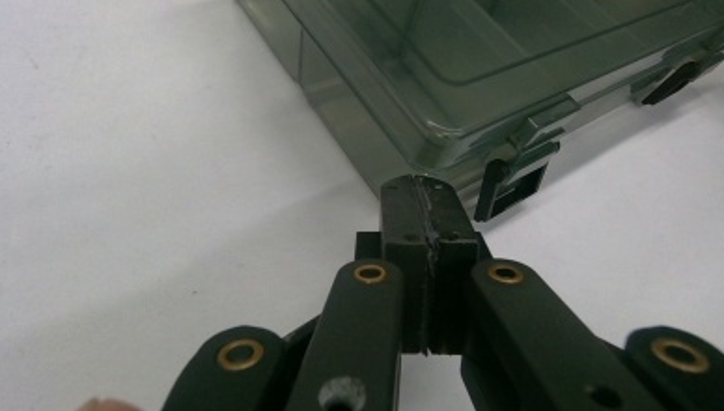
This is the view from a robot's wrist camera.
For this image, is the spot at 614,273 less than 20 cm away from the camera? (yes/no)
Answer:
Yes.
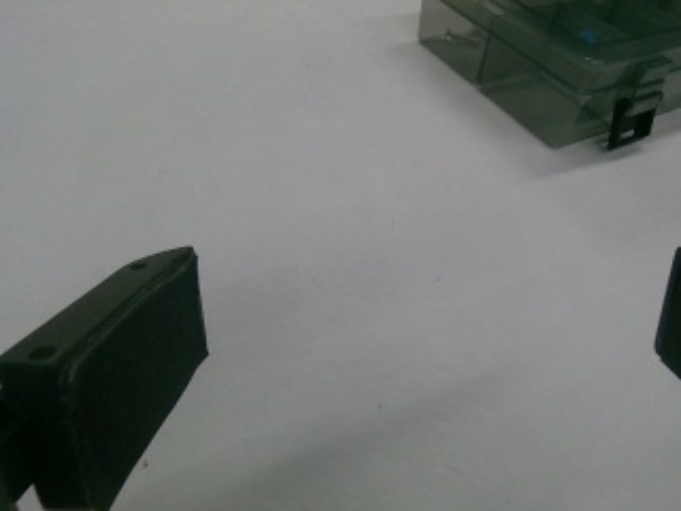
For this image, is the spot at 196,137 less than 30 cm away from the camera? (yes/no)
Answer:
Yes.
